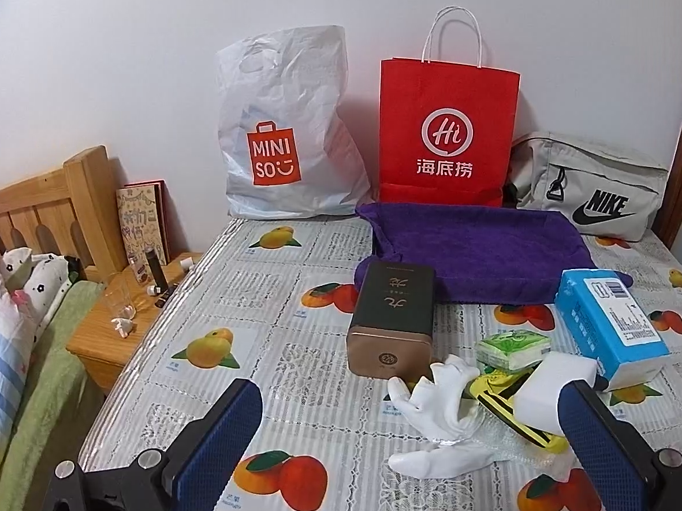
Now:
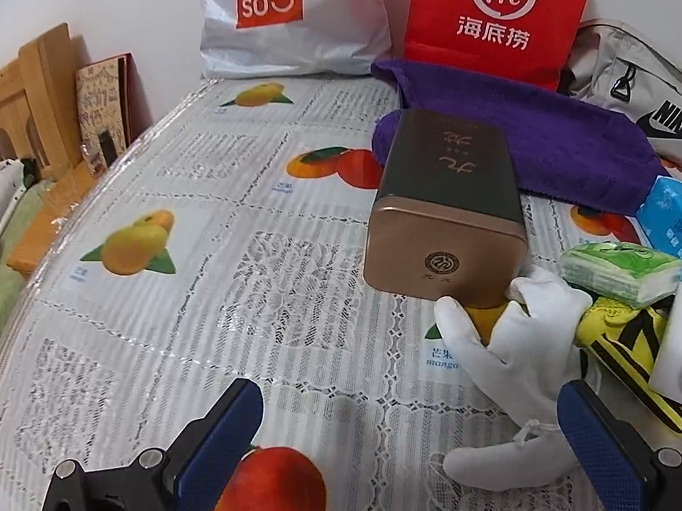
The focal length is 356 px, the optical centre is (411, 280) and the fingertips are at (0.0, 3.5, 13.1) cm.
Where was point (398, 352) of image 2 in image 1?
[367, 407]
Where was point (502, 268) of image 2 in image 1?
[423, 359]
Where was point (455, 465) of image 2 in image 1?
[395, 463]
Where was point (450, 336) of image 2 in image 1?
[393, 397]
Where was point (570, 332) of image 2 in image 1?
[459, 391]
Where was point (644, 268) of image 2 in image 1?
[513, 348]
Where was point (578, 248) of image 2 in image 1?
[486, 338]
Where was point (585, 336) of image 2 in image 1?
[473, 393]
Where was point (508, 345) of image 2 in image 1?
[419, 399]
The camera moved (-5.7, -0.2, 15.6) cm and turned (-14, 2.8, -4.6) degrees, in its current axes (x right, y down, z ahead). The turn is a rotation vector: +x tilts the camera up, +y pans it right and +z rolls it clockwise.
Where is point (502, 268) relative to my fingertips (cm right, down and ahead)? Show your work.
Match in image 1: (423, 359)
Lens distortion: small
Without the rotation = (423, 359) rotated by (14, -2.8, 4.6) degrees = (403, 271)
Disparity in x = 403 - 502 = -99 px
Pixels from centre = 403 - 411 = -8 px
Depth = (focal length × move right - pixels from centre × move ahead) / disparity = (356 × (-5.7) - (-8) × 15.6) / (-99) = (-2029.2 - (-124.8)) / (-99) = -1904.4 / (-99) = 19.2 cm
Right of the camera = (x - centre x) × depth / focal length = (502 - 411) × 19.2 / 356 = 4.9 cm
Down from the camera = (y - centre y) × depth / focal length = (268 - 280) × 19.2 / 356 = -0.6 cm
From the fingertips = (right, down, depth) - fingertips = (4.9, -0.6, 19.2) - (0.0, 3.5, 13.1) = (4.9, -4.1, 6.1) cm
Is that point where the fingertips would close? no
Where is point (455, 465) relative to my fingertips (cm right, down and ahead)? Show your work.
Match in image 1: (395, 463)
Lens distortion: too large to triangulate
Depth ≈ 14.5 cm
Right of the camera ≈ 2.0 cm
Down from the camera ≈ 8.4 cm
From the fingertips = (right, down, depth) - fingertips = (2.0, 8.4, 14.5) - (0.0, 3.5, 13.1) = (2.0, 4.9, 1.4) cm
Is that point where the fingertips would close? no
